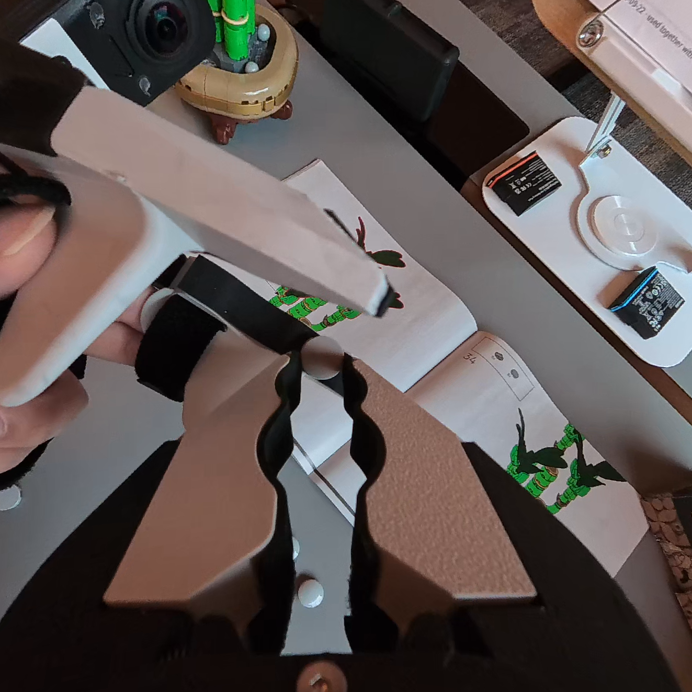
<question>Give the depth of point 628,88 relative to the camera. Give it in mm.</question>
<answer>257</answer>
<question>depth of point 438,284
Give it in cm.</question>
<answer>34.4</answer>
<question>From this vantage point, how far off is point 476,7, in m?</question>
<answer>1.709</answer>
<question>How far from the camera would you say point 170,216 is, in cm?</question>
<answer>7.2</answer>
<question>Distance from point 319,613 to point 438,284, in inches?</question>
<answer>9.9</answer>
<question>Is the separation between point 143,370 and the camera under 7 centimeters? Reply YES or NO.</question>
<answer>NO</answer>
